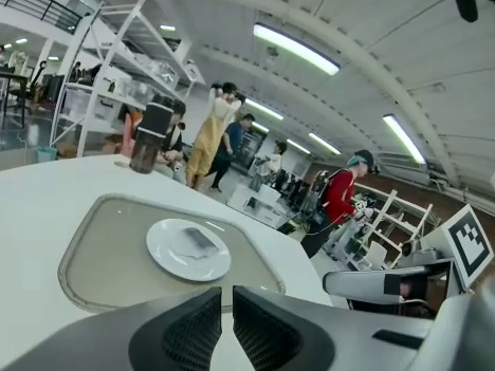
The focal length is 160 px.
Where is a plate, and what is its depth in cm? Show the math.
Location: (189, 255)
Opposite edges: (146, 236), (229, 264)
Size in pixels = sqrt((229 - 146)**2 + (264 - 236)**2) = 88 px
Physical size ~ 15.3 cm
Distance = focal length * physical size / size in pixels = 160 * 15.3 / 88 = 27.8 cm
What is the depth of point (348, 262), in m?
2.886
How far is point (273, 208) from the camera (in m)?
2.810
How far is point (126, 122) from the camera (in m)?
1.511
